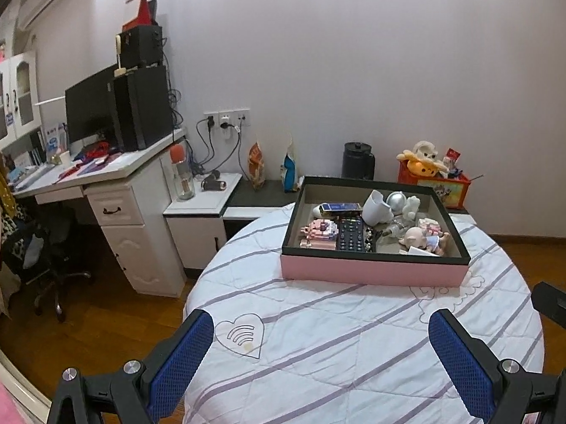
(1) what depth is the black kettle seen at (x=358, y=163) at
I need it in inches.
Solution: Close to 45.4 inches.
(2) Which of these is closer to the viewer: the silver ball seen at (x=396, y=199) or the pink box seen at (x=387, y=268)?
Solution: The pink box sits closer.
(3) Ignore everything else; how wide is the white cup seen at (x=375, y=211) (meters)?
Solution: Approximately 0.054 meters.
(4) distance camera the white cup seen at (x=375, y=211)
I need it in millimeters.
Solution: Its depth is about 463 millimeters.
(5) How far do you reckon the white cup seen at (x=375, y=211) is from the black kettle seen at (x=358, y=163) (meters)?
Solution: 0.752 meters
